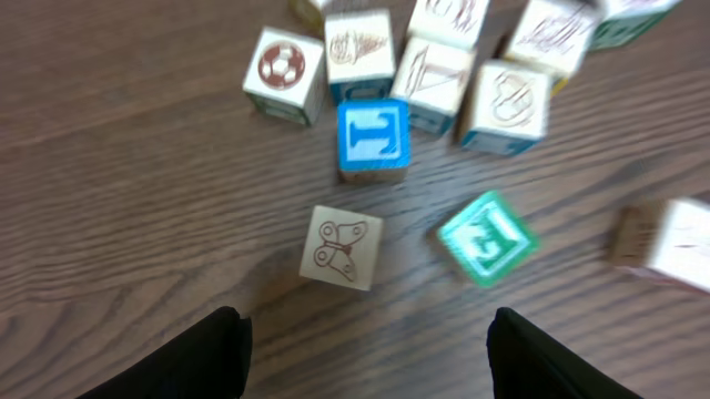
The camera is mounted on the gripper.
**Explaining to a person looking back at the camera: is the green-faced cube at pixel [486, 237] on their right or left relative to the blue-faced cube at pixel [373, 140]?**
Left.

**Which way, left or right in the camera view, would the blue-faced cube at pixel [373, 140] need to slide to close the horizontal gap with the green-faced cube at pixel [486, 237]?**
Right.

